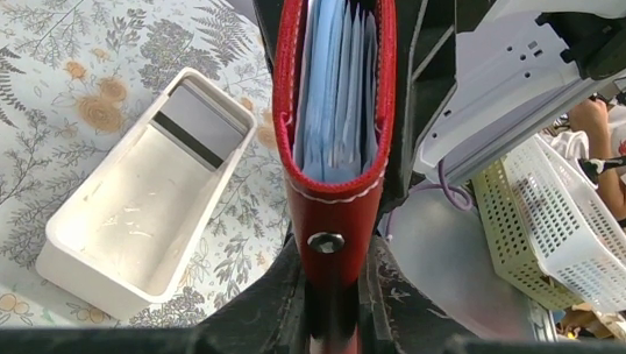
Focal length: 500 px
Check whether the surface at column 462, row 246 lies at a greater depth than the surface at column 271, row 182. Yes or no?

Yes

Between the surface at column 137, row 270 and the surface at column 506, row 216, which is further from where the shot was taken?

The surface at column 506, row 216

what depth is the surface at column 208, row 200 at

0.456 m

Estimate depth: the surface at column 248, row 76.

0.725 m

Depth to the surface at column 599, row 35, please.

0.438 m

I'm wondering how far the surface at column 248, row 76 is from the surface at column 599, row 35.

0.455 m

